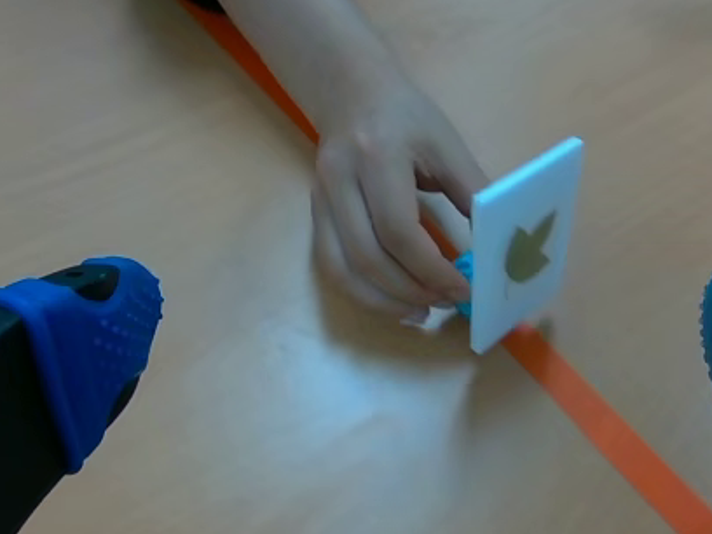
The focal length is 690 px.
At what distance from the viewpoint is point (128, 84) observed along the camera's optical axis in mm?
444

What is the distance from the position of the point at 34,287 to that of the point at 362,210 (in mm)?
237

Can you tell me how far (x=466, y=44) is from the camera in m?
0.469

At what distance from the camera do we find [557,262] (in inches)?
12.28

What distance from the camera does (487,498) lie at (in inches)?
11.61

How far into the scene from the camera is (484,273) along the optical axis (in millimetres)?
276

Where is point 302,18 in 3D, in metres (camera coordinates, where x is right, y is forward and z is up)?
(-0.029, 0.369, 0.135)

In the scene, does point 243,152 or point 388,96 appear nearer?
point 388,96

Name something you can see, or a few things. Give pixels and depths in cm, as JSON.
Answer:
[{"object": "card", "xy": [527, 246], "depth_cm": 28.6}]

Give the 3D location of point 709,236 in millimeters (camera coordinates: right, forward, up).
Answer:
(198, 376, 17)

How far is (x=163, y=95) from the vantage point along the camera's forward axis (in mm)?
438

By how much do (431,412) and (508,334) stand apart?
58 millimetres

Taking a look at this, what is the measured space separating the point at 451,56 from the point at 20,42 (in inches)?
11.53

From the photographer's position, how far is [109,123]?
0.424 metres

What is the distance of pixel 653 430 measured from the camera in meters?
0.312

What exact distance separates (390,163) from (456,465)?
0.456 feet

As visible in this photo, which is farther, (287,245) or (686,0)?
(686,0)

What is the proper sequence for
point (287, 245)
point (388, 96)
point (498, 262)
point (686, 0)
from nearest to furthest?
point (498, 262) < point (388, 96) < point (287, 245) < point (686, 0)
